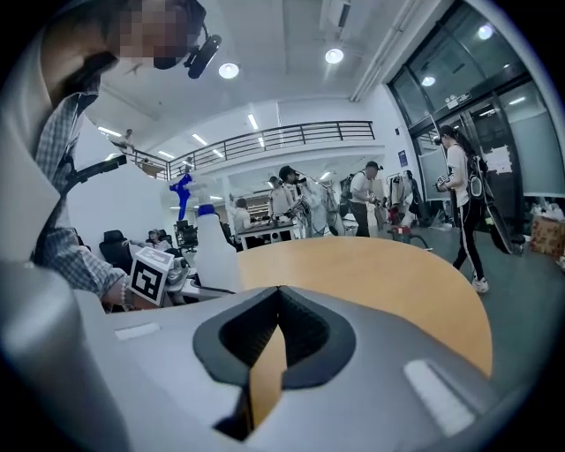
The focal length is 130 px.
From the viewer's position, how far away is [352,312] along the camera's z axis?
6.5cm

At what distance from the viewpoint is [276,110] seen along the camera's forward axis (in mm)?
3412

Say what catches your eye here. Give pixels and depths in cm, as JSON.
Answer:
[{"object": "bottle", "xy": [212, 250], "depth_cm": 21.0}]

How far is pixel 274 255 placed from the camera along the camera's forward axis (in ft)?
2.034

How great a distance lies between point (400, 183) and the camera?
2583 millimetres

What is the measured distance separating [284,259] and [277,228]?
3.833 ft

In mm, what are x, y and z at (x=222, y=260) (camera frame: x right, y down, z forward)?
(-102, 65, 213)

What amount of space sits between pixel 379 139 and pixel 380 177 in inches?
46.50

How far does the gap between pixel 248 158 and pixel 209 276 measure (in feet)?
12.378

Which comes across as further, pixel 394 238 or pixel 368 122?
pixel 368 122

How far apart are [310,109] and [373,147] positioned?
2.224 m

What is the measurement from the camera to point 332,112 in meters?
3.241

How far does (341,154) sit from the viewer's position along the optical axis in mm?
3287

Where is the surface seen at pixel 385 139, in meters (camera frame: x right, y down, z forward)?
(2.962, -2.413, 2.884)

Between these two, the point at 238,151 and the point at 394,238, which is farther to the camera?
the point at 238,151

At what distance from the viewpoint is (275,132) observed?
11.345ft

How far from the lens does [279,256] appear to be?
600mm

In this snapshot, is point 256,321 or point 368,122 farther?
point 368,122
